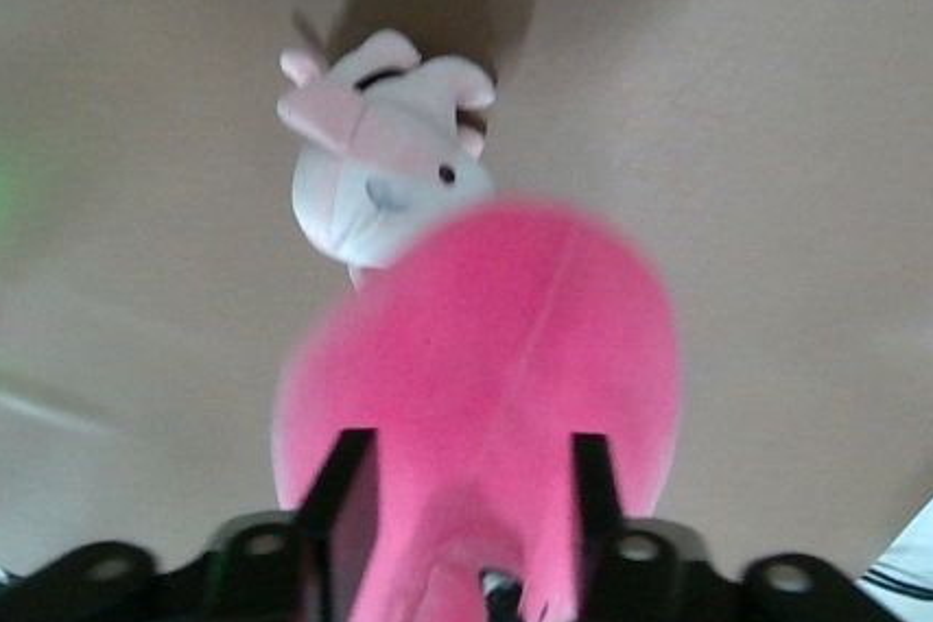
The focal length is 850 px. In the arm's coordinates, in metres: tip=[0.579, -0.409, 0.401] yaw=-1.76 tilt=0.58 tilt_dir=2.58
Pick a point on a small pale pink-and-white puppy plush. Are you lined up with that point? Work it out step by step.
Small pale pink-and-white puppy plush: pixel (390, 166)
Going straight down, the gripper lands at: (538, 302)
Error right in the image: about -0.132 m
Error up in the image: about -0.116 m, after correcting for the viewing angle (in raw pixels, the point is above the landing spot)
Image right, in the arm's axes = (cos(yaw), sin(yaw)) = (cos(-1.76), sin(-1.76)) = (-0.188, -0.982)
Image up, in the arm's axes = (-sin(yaw), cos(yaw)) = (0.982, -0.188)
Move = error right * image right + error up * image up = -0.132 * (-0.188, -0.982) + (-0.116) * (0.982, -0.188) = (-0.089, 0.151) m
Target = tip + move = (0.579, -0.409) + (-0.089, 0.151) = (0.490, -0.258) m
Length of the move = sqrt((-0.089)^2 + 0.151^2) = 0.175 m
Lined up (within 0.02 m)? 0.175 >= 0.02, so no
